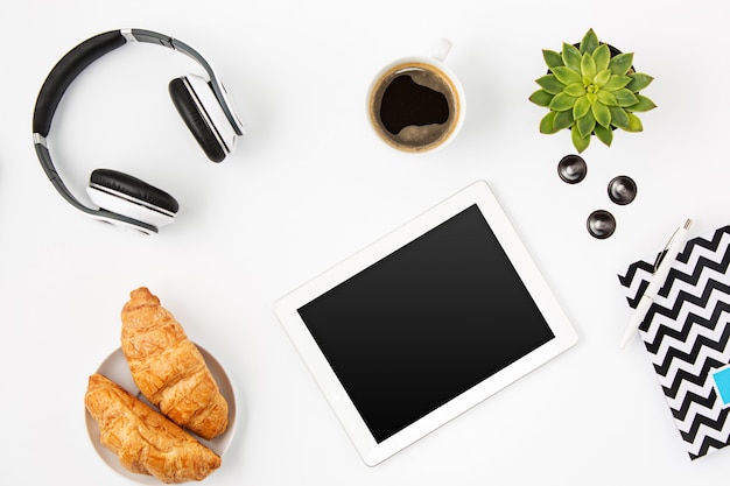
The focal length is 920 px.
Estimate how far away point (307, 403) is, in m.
0.919
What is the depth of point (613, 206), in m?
0.917
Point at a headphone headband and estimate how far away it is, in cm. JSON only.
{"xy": [96, 53], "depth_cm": 88.9}
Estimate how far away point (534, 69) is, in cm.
91.3
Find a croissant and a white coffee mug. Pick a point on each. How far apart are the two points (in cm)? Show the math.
Croissant: pixel (170, 367), depth ~ 85.3 cm
White coffee mug: pixel (418, 103), depth ~ 88.6 cm
Offset across the image ~ 34.0 cm
Depth offset = 88.6 - 85.3 = 3.3 cm
Distance = sqrt(offset across the image**2 + depth offset**2) = sqrt(34.0**2 + 3.3**2) = 34.2 cm
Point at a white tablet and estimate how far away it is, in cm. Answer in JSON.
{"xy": [426, 323], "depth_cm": 91.0}
